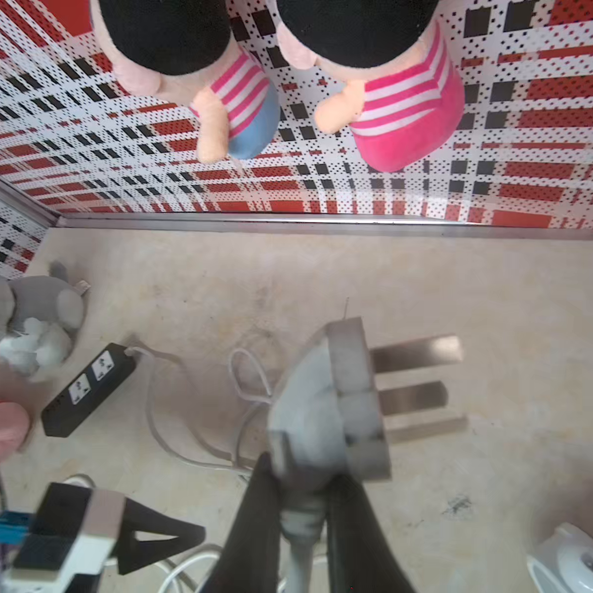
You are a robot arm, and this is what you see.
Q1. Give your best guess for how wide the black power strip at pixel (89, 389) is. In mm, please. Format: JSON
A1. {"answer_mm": 60}

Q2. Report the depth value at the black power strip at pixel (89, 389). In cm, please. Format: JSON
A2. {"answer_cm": 53.0}

